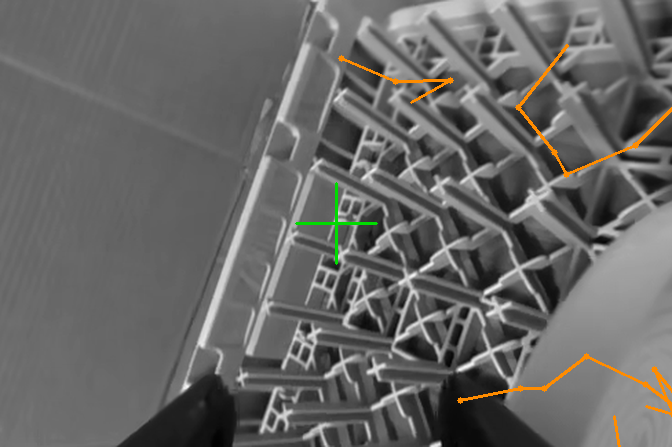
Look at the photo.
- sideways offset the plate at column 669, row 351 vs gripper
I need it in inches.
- 4.7 inches to the right
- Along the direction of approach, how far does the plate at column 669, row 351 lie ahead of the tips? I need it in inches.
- 2.0 inches
